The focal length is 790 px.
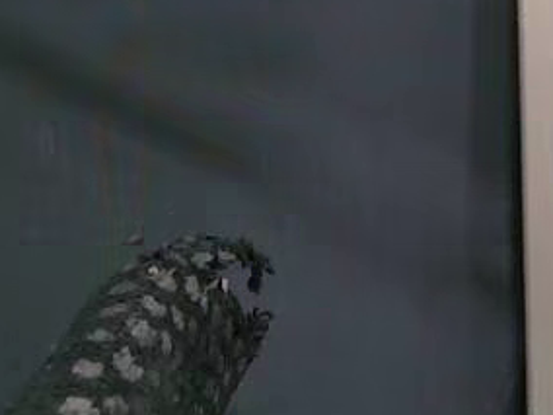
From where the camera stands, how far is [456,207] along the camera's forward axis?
0.165 m

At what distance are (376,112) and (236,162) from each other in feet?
0.109

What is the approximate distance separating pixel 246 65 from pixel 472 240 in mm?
65

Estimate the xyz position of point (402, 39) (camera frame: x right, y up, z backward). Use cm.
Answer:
(3.0, 4.0, -18.4)

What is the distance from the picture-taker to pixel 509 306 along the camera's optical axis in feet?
0.509

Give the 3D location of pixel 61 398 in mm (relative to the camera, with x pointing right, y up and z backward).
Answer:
(-17, -16, -68)

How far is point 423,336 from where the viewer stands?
0.502 ft

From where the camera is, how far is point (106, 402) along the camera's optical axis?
0.068 m

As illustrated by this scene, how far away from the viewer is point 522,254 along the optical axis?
16.0cm

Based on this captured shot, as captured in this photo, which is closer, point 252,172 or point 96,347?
point 96,347

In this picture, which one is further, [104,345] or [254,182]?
[254,182]

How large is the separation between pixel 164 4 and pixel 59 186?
0.051 metres

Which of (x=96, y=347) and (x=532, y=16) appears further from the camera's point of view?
(x=532, y=16)

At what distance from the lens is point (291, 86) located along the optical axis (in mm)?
179

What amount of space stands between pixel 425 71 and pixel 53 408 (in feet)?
0.438

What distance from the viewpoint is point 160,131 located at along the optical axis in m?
0.175

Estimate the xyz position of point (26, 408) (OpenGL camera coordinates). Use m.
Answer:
(-0.020, -0.016, -0.068)

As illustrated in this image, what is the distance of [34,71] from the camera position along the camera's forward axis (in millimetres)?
183

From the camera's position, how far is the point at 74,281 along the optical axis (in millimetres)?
161
